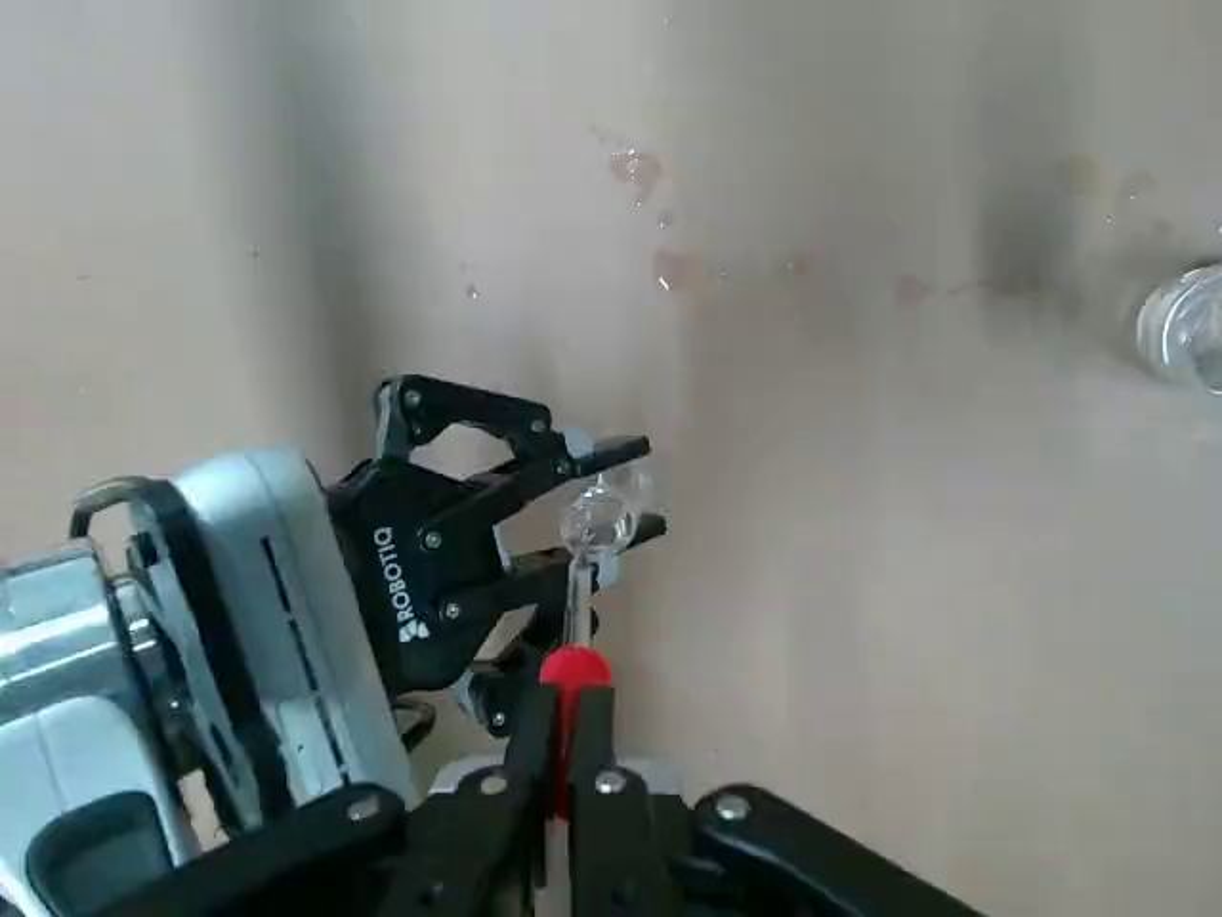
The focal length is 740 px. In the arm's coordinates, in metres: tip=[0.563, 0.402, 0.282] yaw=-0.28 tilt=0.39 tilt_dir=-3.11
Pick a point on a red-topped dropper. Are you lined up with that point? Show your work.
Red-topped dropper: pixel (577, 671)
Where the gripper would land: (786, 448)
Error right in the image ≈ 0.001 m
Error up in the image ≈ 0.012 m, after correcting for the viewing angle (in raw pixels, the point is below the landing spot)
Image right, in the arm's axes = (cos(yaw), sin(yaw)) = (cos(-0.28), sin(-0.28)) = (0.961, -0.276)
Image up, in the arm's axes = (-sin(yaw), cos(yaw)) = (0.276, 0.961)
Move = error right × image right + error up × image up = 0.001 × (0.961, -0.276) + 0.012 × (0.276, 0.961) = (0.004, 0.011) m
New position = tip + move = (0.563, 0.402) + (0.004, 0.011) = (0.567, 0.413) m
Length of the move = √(0.004² + 0.011²) = 0.012 m
Lined up (within 0.02 m)? 0.012 < 0.02, so yes
